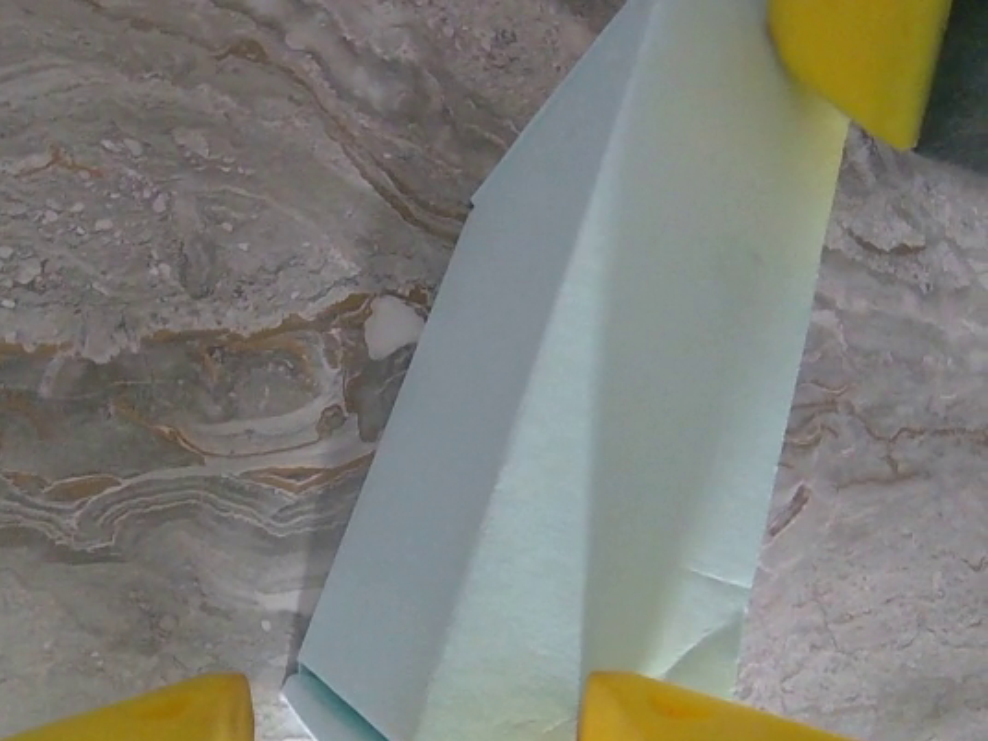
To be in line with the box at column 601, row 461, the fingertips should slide 26 mm to the right.
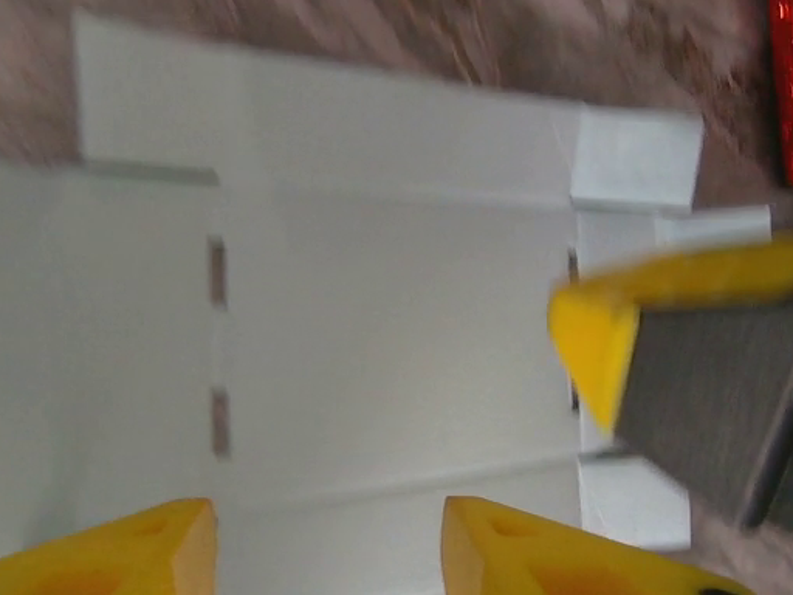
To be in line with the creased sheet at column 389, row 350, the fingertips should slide 22 mm to the right.
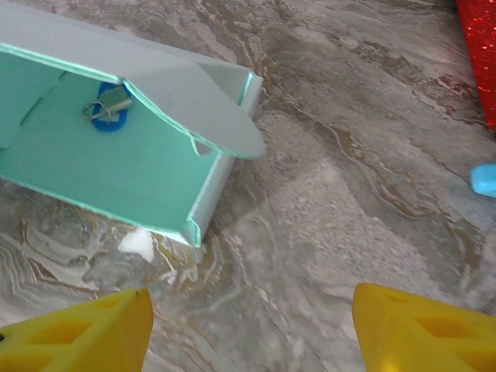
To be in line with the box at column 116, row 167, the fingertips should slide 86 mm to the left.
